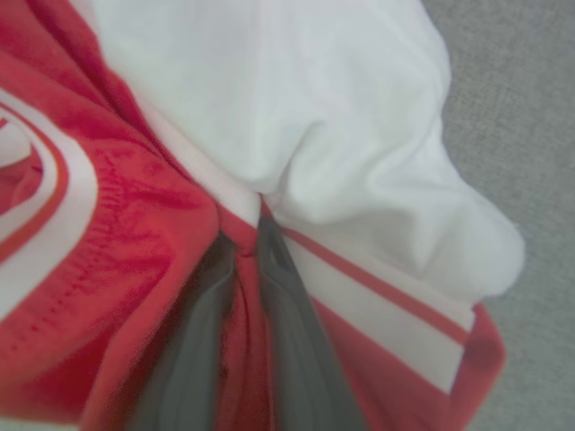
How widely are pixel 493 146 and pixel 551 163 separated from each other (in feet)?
0.075

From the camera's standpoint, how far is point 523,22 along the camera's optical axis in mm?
97

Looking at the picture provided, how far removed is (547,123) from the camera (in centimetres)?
10.2

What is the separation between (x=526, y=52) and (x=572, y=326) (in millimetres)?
100

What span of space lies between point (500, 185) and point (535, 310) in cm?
4.9

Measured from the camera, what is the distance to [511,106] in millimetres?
100

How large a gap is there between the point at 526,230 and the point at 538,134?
0.107ft

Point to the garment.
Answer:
[132, 240]

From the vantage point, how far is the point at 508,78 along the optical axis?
0.322ft

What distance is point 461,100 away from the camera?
0.097m

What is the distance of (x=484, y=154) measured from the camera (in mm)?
100

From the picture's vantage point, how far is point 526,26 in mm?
97

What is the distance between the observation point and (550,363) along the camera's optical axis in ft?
0.379

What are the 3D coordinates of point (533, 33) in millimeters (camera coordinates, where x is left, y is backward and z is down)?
(-81, -98, -60)

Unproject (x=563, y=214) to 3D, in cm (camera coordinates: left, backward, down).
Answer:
(-9.5, -10.7, -0.1)
